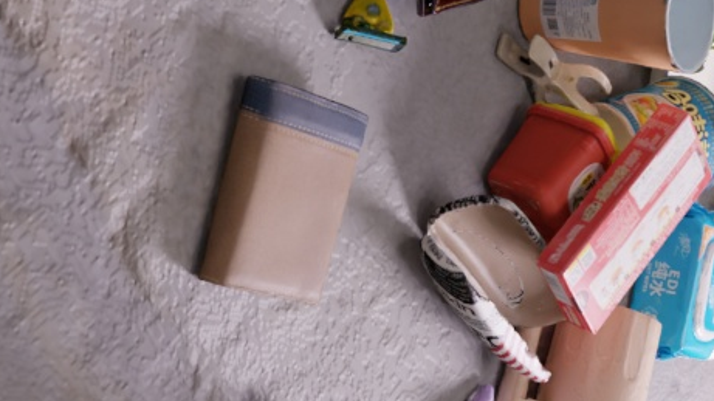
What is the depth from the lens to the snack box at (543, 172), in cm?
100.1
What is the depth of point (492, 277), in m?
0.92
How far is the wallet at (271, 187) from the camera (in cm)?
78.3
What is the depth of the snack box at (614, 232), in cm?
98.1
